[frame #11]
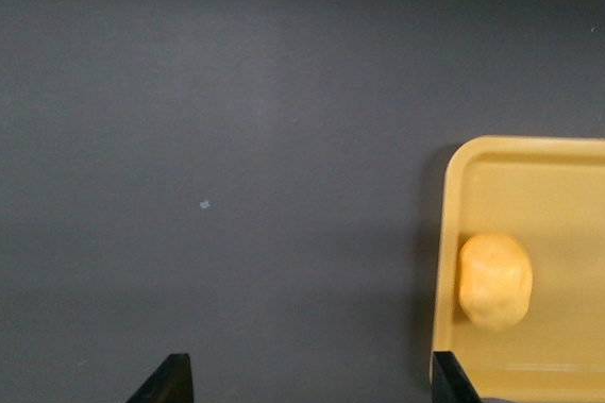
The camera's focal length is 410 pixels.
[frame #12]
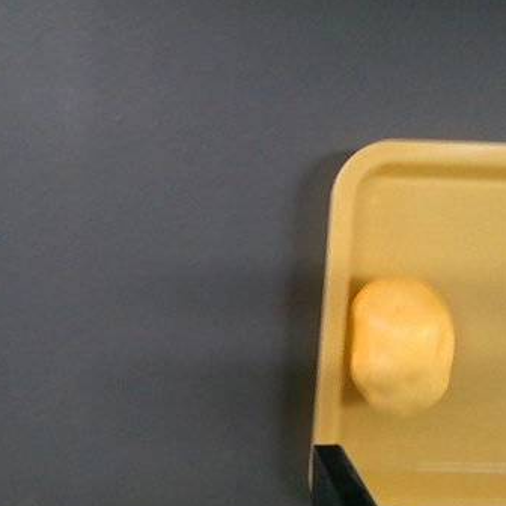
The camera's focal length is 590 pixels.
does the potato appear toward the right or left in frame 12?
right
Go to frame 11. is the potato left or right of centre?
right
